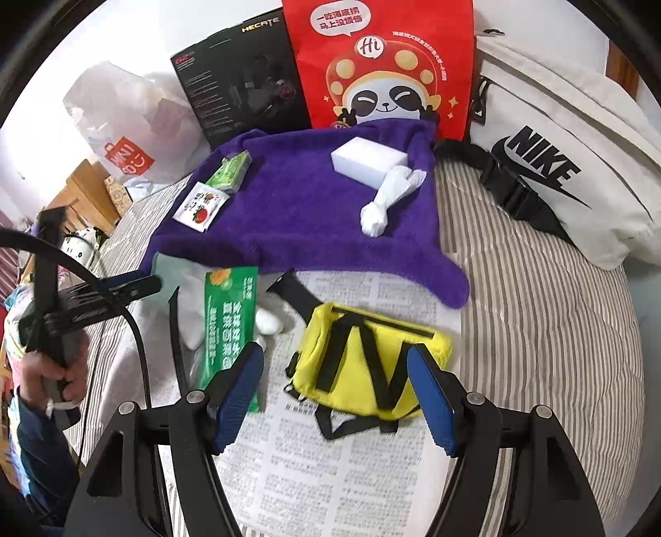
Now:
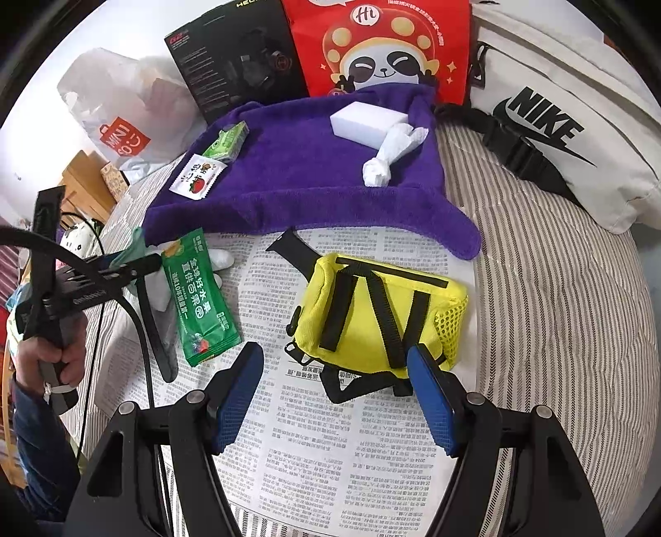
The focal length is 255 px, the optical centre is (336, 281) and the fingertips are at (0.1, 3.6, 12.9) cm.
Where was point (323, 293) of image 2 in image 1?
[319, 342]
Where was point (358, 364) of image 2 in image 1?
[349, 405]
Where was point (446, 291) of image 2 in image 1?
[431, 342]
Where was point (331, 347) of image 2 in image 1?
[325, 389]
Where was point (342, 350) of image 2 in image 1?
[335, 393]
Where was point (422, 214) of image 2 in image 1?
[414, 263]
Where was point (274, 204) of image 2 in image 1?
[275, 246]
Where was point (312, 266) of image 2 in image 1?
[310, 313]
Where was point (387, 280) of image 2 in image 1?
[378, 330]
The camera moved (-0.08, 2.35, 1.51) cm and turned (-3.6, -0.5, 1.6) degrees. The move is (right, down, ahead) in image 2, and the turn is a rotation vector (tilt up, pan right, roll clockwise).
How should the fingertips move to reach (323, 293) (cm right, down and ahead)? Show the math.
Match in image 1: (319, 342)
Lens distortion: small
With the camera's turn undone = (319, 342) rotated by (3.6, 0.5, -1.6) degrees = (323, 326)
Disparity in y = 326 - 293 = 33 px
Pixels from centre = 326 - 281 = 45 px
Depth = (focal length * move down - pixels from centre * move ahead) / disparity = (255 * 2.35 - 45 * 1.51) / 33 = (599.25 - 67.95) / 33 = 531.3 / 33 = 16.1 cm
Right of the camera = (x - centre x) * depth / focal length = (323 - 336) * 16.1 / 255 = -0.8 cm
Down from the camera = (y - centre y) * depth / focal length = (293 - 281) * 16.1 / 255 = 0.8 cm
Offset = (right, down, depth) - fingertips = (-0.8, 0.8, 16.1) - (0.1, 3.6, 12.9) = (-0.9, -2.8, 3.2) cm
Between the fingers? no
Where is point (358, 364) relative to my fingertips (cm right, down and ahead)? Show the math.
Match in image 1: (349, 405)
Lens distortion: too large to triangulate
Depth ≈ 14.8 cm
Right of the camera ≈ 1.4 cm
Down from the camera ≈ 5.0 cm
Offset = (right, down, depth) - fingertips = (1.4, 5.0, 14.8) - (0.1, 3.6, 12.9) = (1.3, 1.4, 1.9) cm
Between the fingers? no
